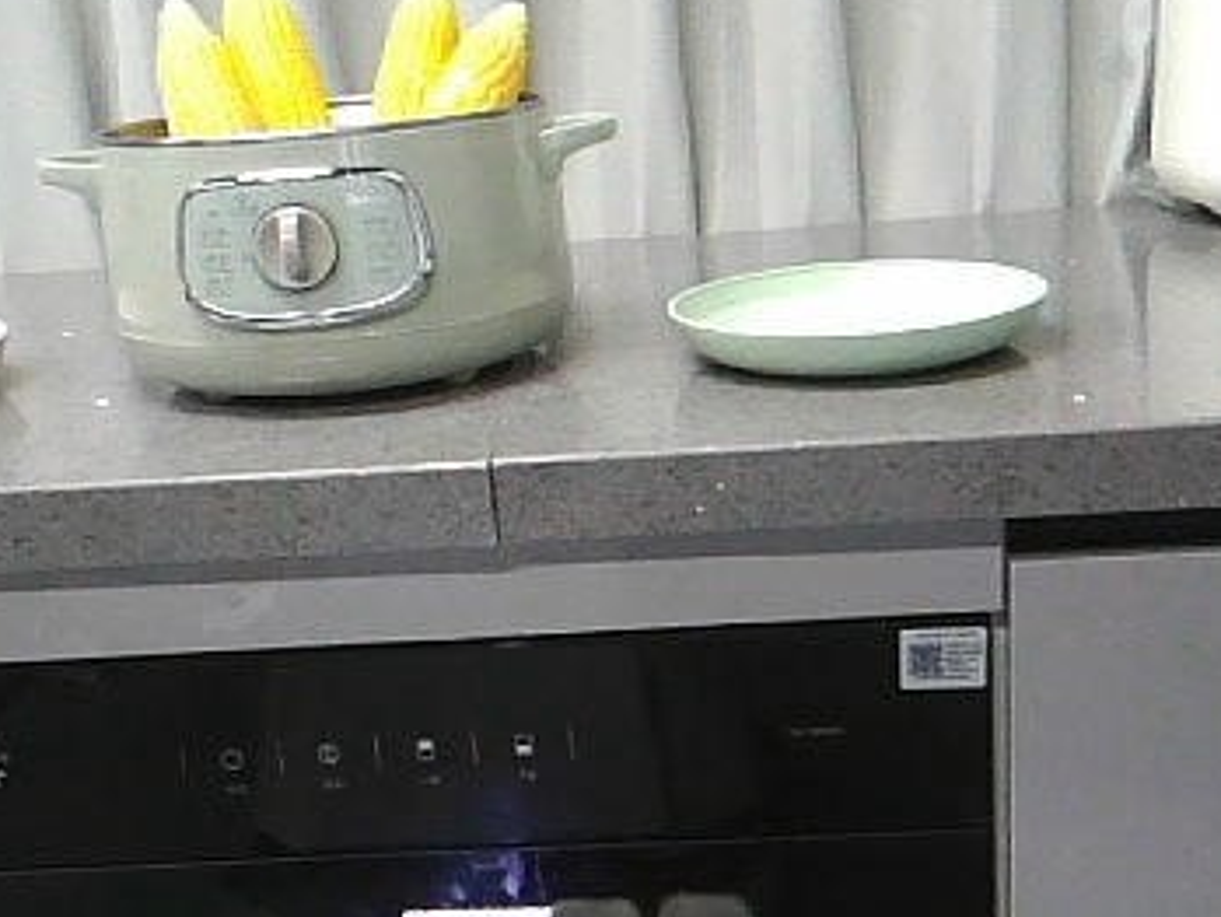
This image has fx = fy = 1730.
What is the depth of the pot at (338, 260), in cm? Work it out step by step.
Actual size ≈ 12.4 cm
Edges: (325, 130), (352, 391)
Apparent size = √((352 - 325)² + (391 - 130)²) = 262 px
Depth = focal length · actual size / apparent size = 1730 · 12.4 / 262 = 81.9 cm
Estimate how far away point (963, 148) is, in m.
1.33
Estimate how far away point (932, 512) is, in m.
0.76
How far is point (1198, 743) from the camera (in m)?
0.80
